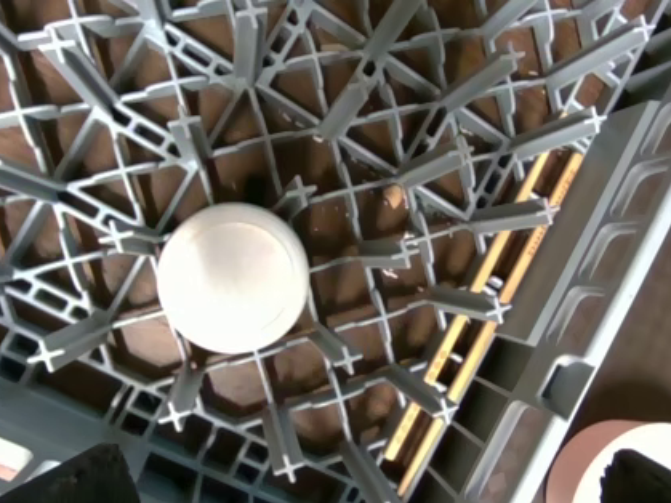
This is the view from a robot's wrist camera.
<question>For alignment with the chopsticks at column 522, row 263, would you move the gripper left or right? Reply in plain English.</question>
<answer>The lateral correction needed for the chopsticks at column 522, row 263 is to the right.</answer>
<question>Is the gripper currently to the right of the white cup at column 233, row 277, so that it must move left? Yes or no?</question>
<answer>Yes.</answer>
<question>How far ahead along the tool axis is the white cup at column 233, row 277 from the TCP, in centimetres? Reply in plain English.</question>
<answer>The gripper's remaining advance to be level with the white cup at column 233, row 277 is 10.7 cm.</answer>
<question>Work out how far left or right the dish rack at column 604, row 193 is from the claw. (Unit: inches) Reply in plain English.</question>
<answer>The arm's lateral step to align the jaws with the dish rack at column 604, row 193 is 5.5 in to the right.</answer>
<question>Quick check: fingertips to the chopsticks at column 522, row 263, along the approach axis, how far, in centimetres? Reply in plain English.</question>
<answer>Along the gripper's pointing direction, the chopsticks at column 522, row 263 lies ahead of the fingertips by 22.9 cm.</answer>
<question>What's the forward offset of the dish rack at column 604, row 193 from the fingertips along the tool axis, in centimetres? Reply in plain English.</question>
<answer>Along the tool axis, the dish rack at column 604, row 193 sits beyond the tool tip by 22.6 cm.</answer>
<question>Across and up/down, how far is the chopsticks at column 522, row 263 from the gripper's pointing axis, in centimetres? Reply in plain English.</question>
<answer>The alignment correction needed for the chopsticks at column 522, row 263 in the end effector's frame is 9.7 cm to the right and 5.7 cm down.</answer>
